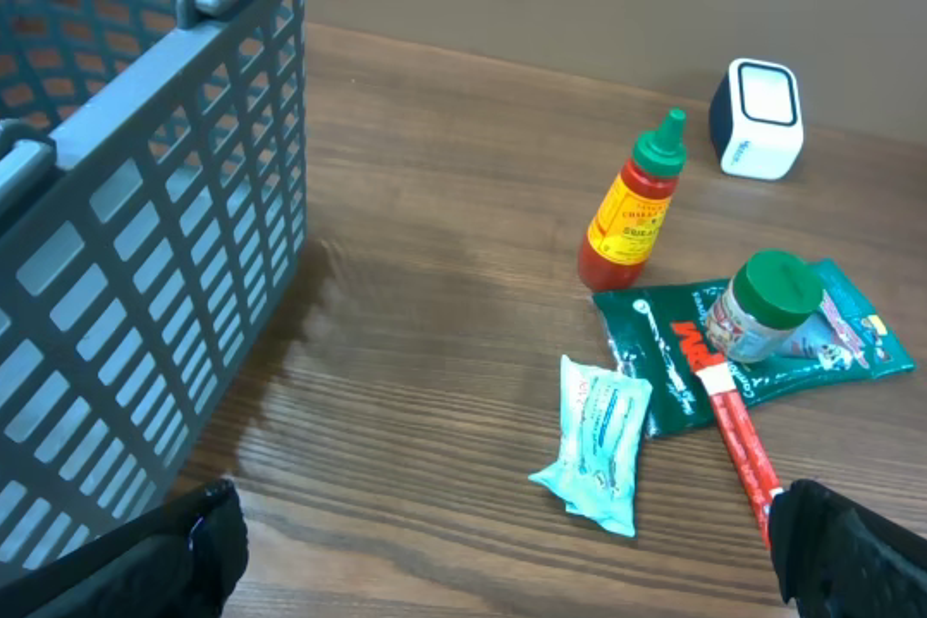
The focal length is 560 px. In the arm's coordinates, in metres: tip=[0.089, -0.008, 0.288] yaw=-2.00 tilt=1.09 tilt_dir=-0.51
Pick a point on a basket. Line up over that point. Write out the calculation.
Basket: pixel (133, 95)
Going straight down, the gripper lands: below the picture
Gap right in the picture ≈ -0.127 m
Gap up in the picture ≈ 0.141 m
Picture right, in the arm's axes = (cos(yaw), sin(yaw)) = (cos(-2.00), sin(-2.00)) = (-0.416, -0.909)
Picture up, in the arm's axes = (-sin(yaw), cos(yaw)) = (0.909, -0.416)
Move = gap right × picture right + gap up × picture up = -0.127 × (-0.416, -0.909) + 0.141 × (0.909, -0.416) = (0.181, 0.057) m
Goal = tip + move = (0.089, -0.008) + (0.181, 0.057) = (0.270, 0.049) m
Distance to move = √(0.181² + 0.057²) = 0.190 m
Already lined up (within 0.02 m)? 0.190 ≥ 0.02, so no
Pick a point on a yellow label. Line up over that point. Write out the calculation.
Yellow label: pixel (623, 231)
Going straight down, the gripper lands: below the picture
Gap right in the picture ≈ 0.127 m
Gap up in the picture ≈ 0.301 m
Picture right, in the arm's axes = (cos(yaw), sin(yaw)) = (cos(-2.00), sin(-2.00)) = (-0.416, -0.909)
Picture up, in the arm's axes = (-sin(yaw), cos(yaw)) = (0.909, -0.416)
Move = gap right × picture right + gap up × picture up = 0.127 × (-0.416, -0.909) + 0.301 × (0.909, -0.416) = (0.221, -0.241) m
Goal = tip + move = (0.089, -0.008) + (0.221, -0.241) = (0.310, -0.249) m
Distance to move = √(0.221² + (-0.241)²) = 0.327 m
Already lined up (within 0.02 m)? 0.327 ≥ 0.02, so no
